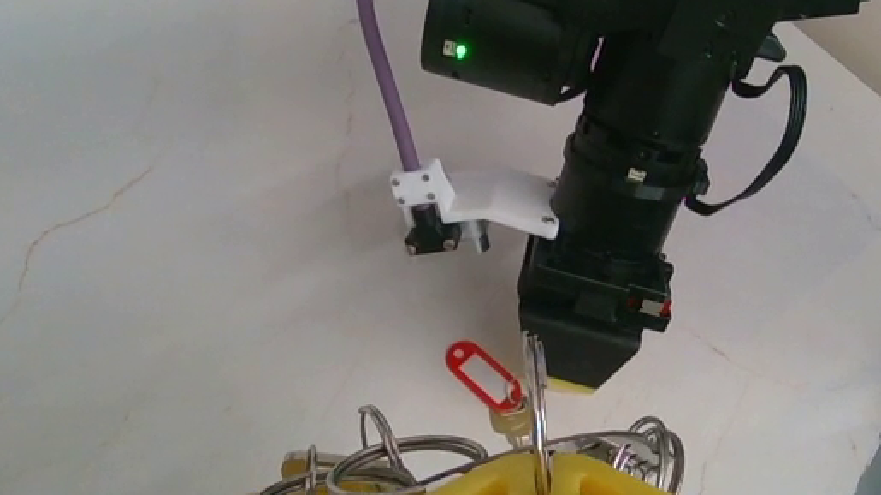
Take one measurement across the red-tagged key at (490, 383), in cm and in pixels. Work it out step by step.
True span ≈ 5.0 cm
Edges: (450, 347), (518, 407)
Apparent span = √((518 − 450)² + (407 − 347)²) = 91 px
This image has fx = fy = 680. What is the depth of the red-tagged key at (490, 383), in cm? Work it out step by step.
Depth = focal length × true span ÷ apparent span = 680 × 5.0 ÷ 91 = 37.4 cm
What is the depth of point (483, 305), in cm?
40.2
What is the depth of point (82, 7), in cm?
41.8
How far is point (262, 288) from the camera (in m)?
0.360
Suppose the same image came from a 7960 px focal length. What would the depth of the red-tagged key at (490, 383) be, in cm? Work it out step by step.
Depth = focal length × true span ÷ apparent span = 7960 × 5.0 ÷ 91 = 437.4 cm
